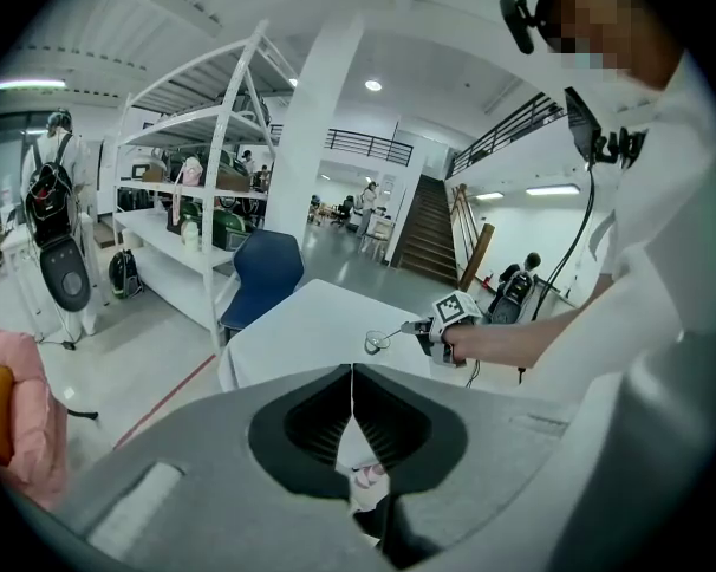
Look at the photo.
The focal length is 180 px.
[INFO] the surface at (390, 350)-to-surface at (208, 391) depth gap: 155 millimeters
[INFO] the cup seen at (373, 344) range from camera: 528 millimeters
[INFO] camera range to the surface at (239, 278): 1067 millimeters
[INFO] viewer distance to the surface at (293, 246): 1128 millimeters
[INFO] the surface at (248, 201) rearward offset from the surface at (369, 346): 771 millimeters
[INFO] camera depth of the surface at (333, 313): 771 millimeters
